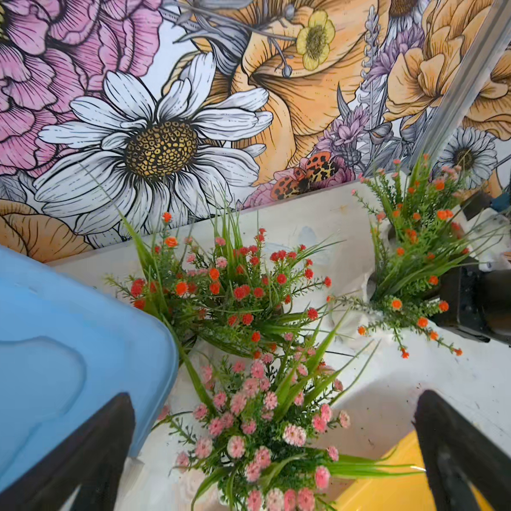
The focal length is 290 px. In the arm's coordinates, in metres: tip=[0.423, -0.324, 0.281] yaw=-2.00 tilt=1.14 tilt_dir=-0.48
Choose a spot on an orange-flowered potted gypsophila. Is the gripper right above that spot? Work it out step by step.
Orange-flowered potted gypsophila: pixel (414, 257)
Spot straight below the gripper: (260, 447)
Gap right in the image ≈ 0.163 m
Gap up in the image ≈ 0.164 m
Image right, in the arm's axes = (cos(yaw), sin(yaw)) = (cos(-2.00), sin(-2.00)) = (-0.416, -0.909)
Image up, in the arm's axes = (-sin(yaw), cos(yaw)) = (0.909, -0.416)
Move = gap right × image right + gap up × image up = 0.163 × (-0.416, -0.909) + 0.164 × (0.909, -0.416) = (0.081, -0.216) m
Target = tip + move = (0.423, -0.324) + (0.081, -0.216) = (0.504, -0.540) m
Distance to move = √(0.081² + (-0.216)²) = 0.231 m
Lined up (within 0.02 m)? 0.231 ≥ 0.02, so no
